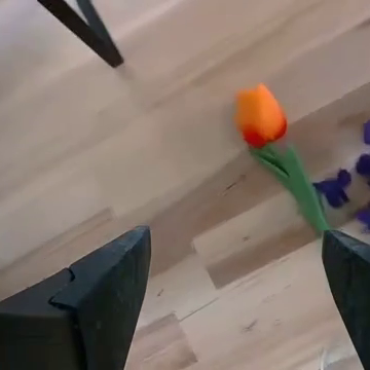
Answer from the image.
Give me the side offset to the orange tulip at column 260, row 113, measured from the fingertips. Right 0.9 inches.
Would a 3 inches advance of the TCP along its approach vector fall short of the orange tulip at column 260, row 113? Yes.
